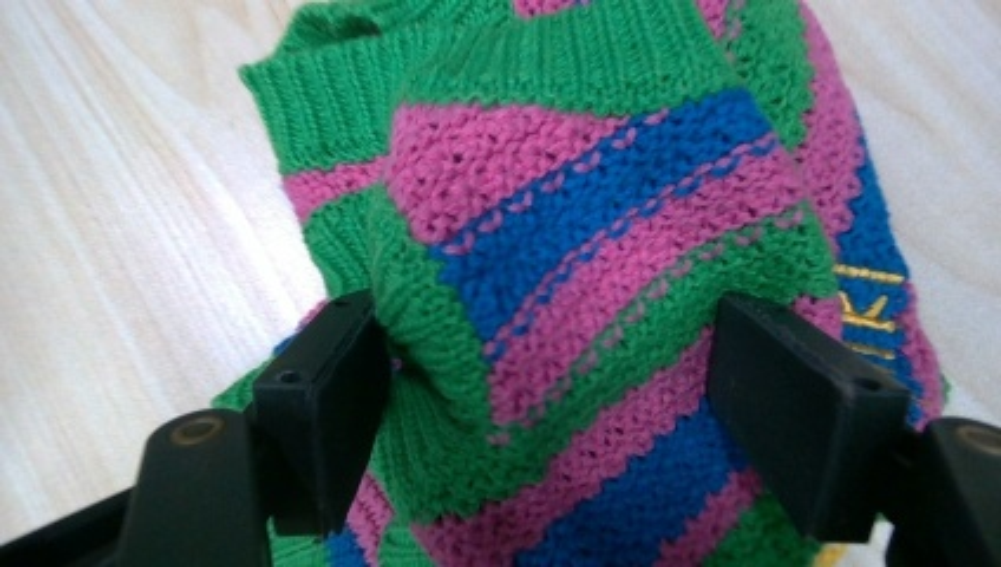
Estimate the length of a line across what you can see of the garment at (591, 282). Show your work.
Physical size ≈ 10.7 cm
Edge pixels: (326, 282), (907, 282)
Apparent size = 907 − 326 = 581 px
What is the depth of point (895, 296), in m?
0.09
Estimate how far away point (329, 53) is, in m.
0.10
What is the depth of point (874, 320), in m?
0.09
